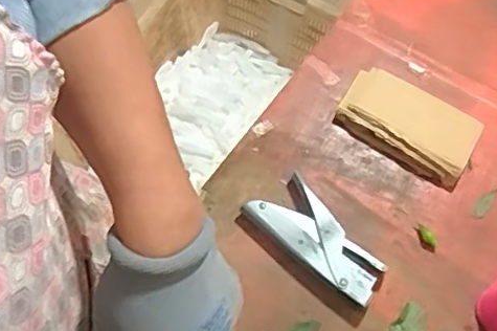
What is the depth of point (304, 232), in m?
0.59
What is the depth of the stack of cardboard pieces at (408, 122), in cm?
68.2
